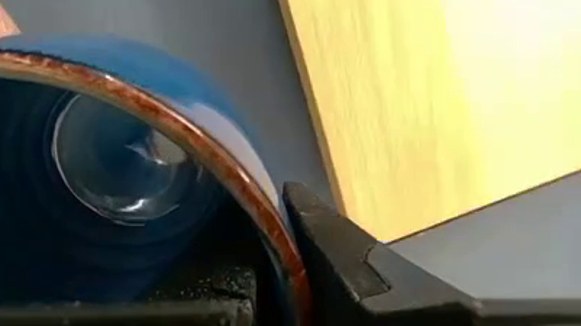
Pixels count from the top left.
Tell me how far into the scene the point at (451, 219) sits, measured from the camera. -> 27.9cm
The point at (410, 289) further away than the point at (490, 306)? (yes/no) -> Yes
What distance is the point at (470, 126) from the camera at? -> 27.1cm
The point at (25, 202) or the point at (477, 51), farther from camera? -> The point at (477, 51)
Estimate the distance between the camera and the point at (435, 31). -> 26.1cm
